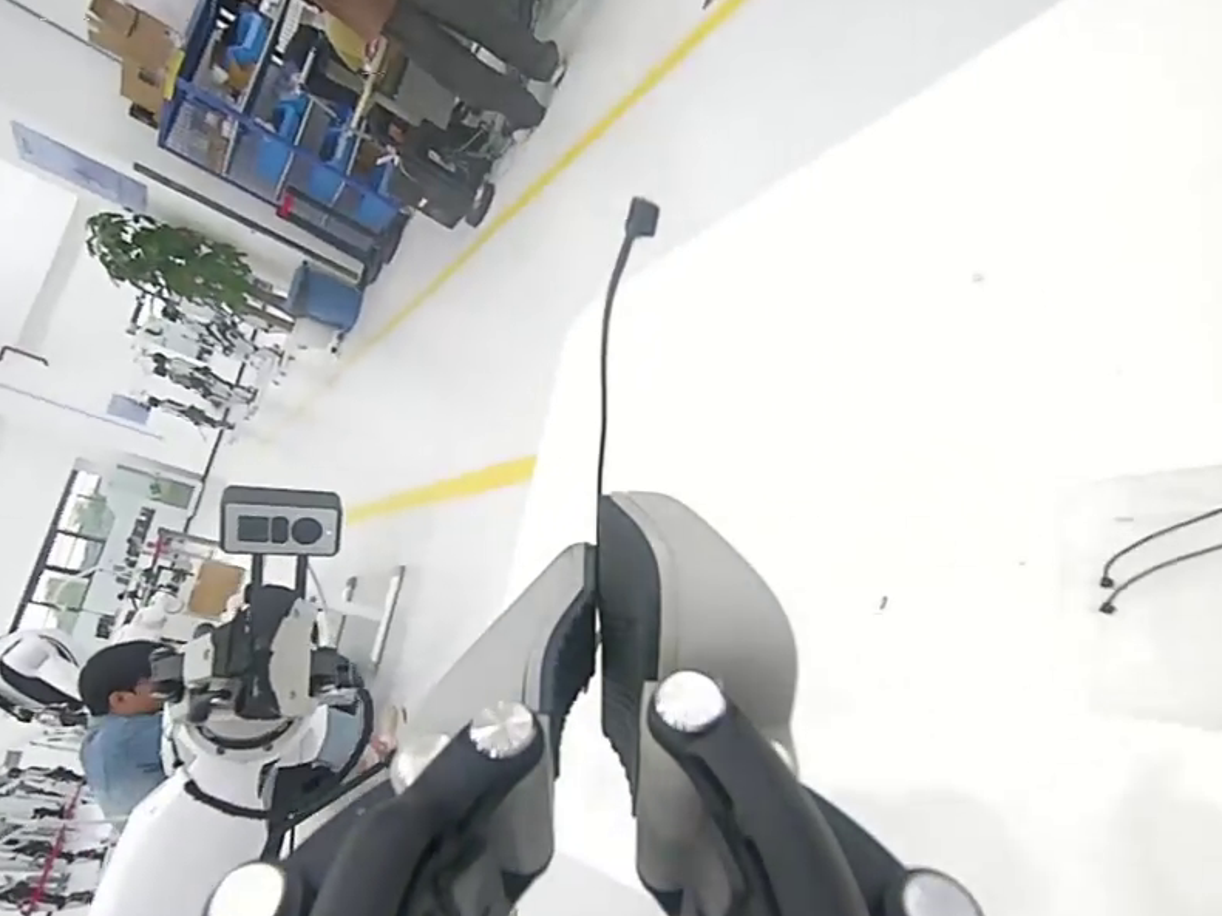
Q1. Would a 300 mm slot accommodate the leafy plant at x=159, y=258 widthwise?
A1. No.

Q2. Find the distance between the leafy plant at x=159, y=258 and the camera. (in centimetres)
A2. 515.8 cm.

